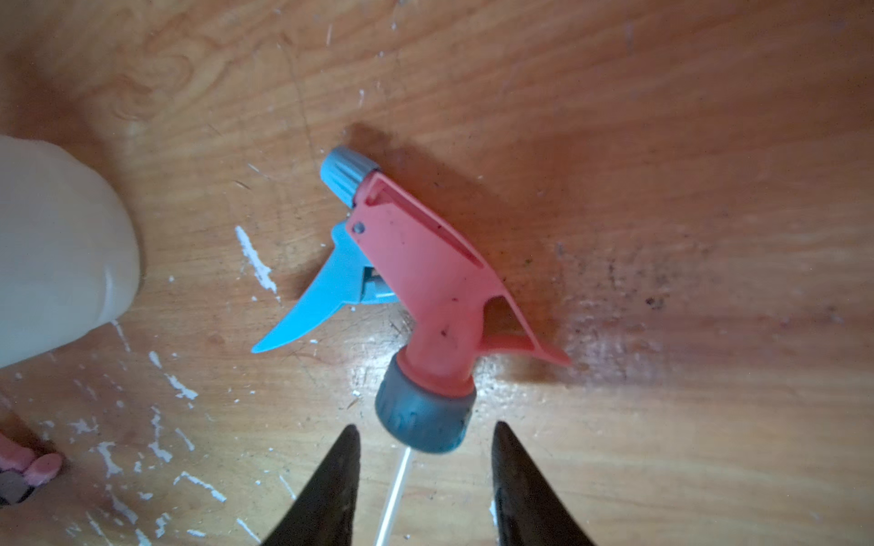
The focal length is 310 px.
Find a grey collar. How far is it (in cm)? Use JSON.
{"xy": [424, 412], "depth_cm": 8.4}
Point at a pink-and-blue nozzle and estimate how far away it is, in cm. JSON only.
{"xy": [425, 275], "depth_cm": 8.8}
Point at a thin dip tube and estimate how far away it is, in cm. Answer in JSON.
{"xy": [394, 487], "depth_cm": 14.0}
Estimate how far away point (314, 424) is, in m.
0.14
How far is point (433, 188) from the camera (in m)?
0.10
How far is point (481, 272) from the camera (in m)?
0.09
